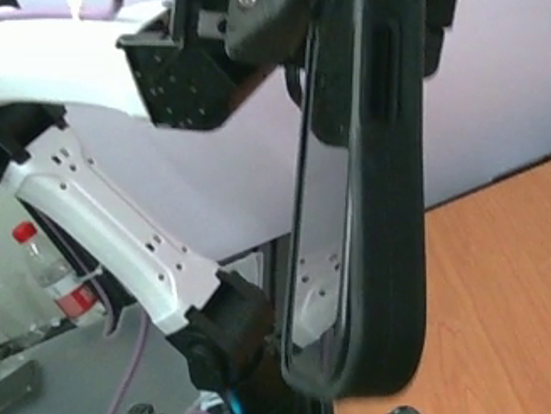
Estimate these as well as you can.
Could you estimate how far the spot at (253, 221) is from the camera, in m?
That's 0.910 m.
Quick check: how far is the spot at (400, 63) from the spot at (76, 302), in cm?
Straight line: 91.6 cm.
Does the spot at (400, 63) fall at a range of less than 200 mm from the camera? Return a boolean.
True
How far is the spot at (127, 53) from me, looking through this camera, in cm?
The camera is 37.3 cm from the spot at (127, 53).
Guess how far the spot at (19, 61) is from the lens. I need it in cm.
Roughly 43.3 cm from the viewpoint.
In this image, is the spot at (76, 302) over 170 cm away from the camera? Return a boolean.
False
